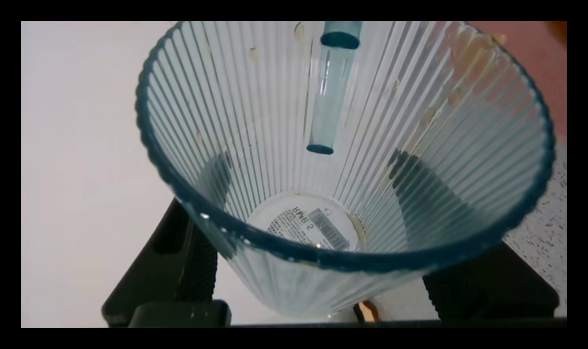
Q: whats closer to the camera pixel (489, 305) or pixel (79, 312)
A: pixel (489, 305)
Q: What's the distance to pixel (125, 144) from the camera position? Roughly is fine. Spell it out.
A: thirty-four centimetres
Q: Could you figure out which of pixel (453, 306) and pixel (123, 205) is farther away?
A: pixel (123, 205)
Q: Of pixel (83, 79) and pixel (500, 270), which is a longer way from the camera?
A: pixel (83, 79)
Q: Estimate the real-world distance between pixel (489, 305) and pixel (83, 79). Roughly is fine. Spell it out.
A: forty centimetres
